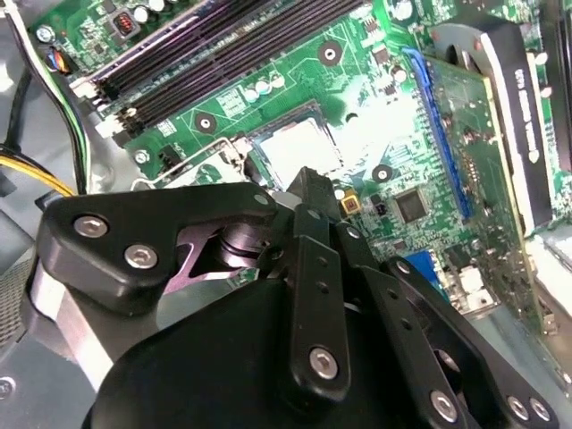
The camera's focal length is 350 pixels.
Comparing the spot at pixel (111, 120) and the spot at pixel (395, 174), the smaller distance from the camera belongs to the spot at pixel (111, 120).
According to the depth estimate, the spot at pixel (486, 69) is 0.119m from the camera.
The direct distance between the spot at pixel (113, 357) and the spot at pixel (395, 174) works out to 0.185m.
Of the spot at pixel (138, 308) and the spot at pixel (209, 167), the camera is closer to the spot at pixel (138, 308).
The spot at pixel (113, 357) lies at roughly 0.063m from the camera.
